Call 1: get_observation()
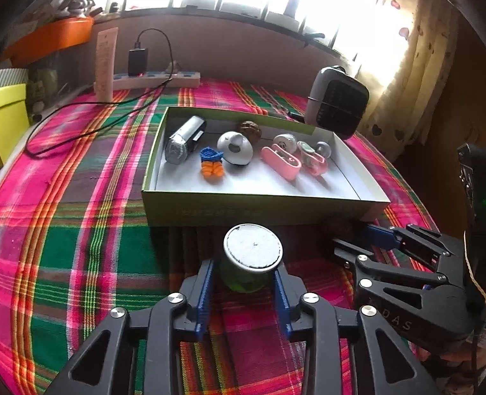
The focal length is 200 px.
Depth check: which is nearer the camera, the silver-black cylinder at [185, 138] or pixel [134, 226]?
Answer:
pixel [134, 226]
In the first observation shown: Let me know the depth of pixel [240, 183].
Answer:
about 18.6 centimetres
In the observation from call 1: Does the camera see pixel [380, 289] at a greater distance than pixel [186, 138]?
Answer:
no
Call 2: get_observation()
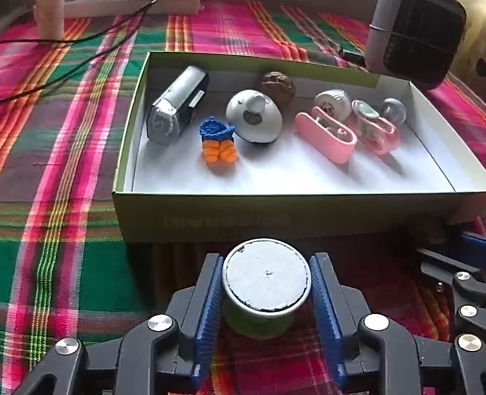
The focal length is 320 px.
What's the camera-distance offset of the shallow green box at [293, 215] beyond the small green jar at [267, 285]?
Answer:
about 3.5 centimetres
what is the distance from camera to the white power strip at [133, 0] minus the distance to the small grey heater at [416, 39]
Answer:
about 6.9 centimetres
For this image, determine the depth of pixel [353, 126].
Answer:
about 24.0 centimetres
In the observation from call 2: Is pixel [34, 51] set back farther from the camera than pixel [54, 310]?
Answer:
yes
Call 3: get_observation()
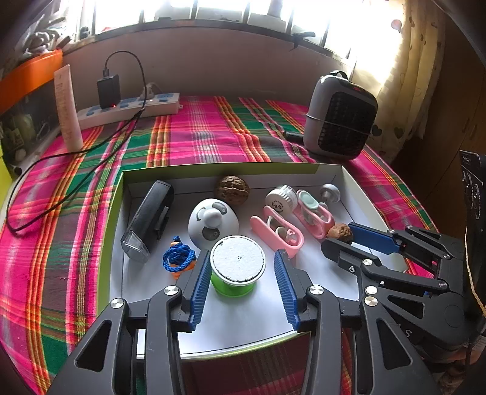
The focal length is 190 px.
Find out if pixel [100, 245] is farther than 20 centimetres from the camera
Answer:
no
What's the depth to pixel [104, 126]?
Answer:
about 26.4 centimetres
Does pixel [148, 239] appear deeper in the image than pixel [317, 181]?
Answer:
no
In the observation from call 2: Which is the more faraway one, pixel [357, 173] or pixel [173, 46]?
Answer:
pixel [173, 46]
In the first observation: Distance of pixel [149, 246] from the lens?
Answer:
about 12.2 centimetres
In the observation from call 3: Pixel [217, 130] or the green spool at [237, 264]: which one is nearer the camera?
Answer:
the green spool at [237, 264]
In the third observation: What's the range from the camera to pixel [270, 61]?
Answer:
about 41.5 centimetres
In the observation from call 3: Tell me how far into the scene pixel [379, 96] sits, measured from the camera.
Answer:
about 48.0 centimetres
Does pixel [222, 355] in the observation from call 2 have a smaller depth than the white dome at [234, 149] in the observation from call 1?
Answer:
yes
